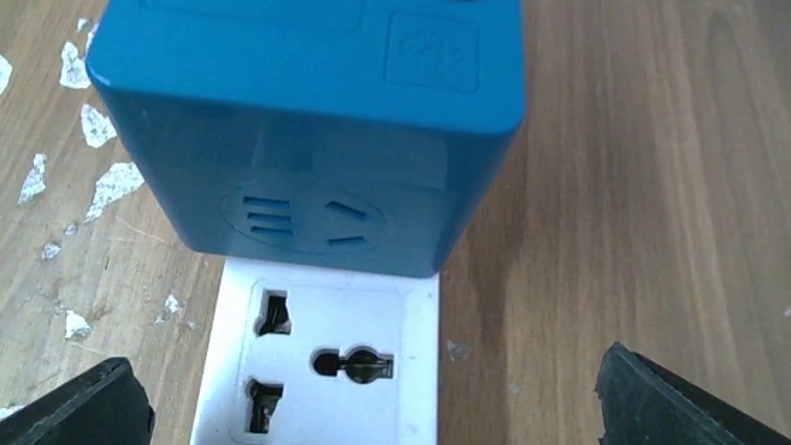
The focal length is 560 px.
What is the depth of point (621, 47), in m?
0.194
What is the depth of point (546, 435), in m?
0.136
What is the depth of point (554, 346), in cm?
14.7
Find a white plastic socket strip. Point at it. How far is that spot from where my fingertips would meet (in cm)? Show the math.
Where the fingertips would meet: pixel (373, 388), depth ≈ 9.6 cm
White plastic socket strip: pixel (319, 423), depth ≈ 11.0 cm
Ahead = object depth - fingertip depth = 11.0 - 9.6 = 1.4 cm
Right of the fingertips ≈ -1.1 cm
Down from the fingertips ≈ 1.2 cm
Total distance = √(ahead² + right² + down²) = √(1.4² + (-1.1)² + 1.2²) = 2.1 cm
